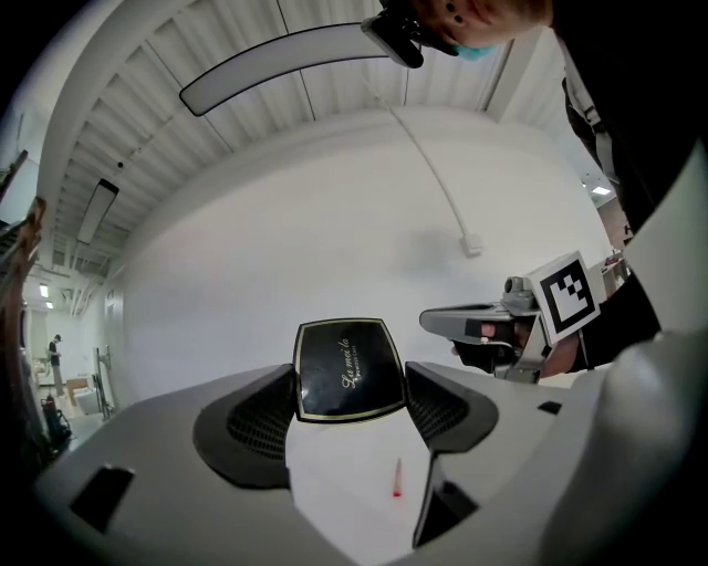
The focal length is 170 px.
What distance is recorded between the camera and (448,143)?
0.784 meters

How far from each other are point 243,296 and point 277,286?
0.640ft

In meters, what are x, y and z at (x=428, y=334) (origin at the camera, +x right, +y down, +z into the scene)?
(0.311, 0.209, 0.630)

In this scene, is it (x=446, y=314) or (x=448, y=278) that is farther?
(x=448, y=278)

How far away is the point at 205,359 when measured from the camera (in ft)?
2.298

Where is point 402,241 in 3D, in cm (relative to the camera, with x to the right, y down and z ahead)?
(21.8, -18.5, 70.4)

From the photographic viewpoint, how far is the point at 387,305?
2.182ft

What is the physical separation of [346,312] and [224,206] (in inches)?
40.41

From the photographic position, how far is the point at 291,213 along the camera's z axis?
783mm

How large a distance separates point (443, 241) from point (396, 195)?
31.7 centimetres

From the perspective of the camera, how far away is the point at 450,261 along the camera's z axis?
0.668 meters

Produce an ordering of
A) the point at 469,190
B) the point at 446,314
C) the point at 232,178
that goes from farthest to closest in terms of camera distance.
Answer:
the point at 232,178
the point at 469,190
the point at 446,314

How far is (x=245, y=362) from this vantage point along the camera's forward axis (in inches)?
26.78

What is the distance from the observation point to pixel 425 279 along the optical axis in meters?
0.668

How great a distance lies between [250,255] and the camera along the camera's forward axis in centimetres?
76.8

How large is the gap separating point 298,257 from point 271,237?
0.640ft

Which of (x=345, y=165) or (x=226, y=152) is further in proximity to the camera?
(x=226, y=152)
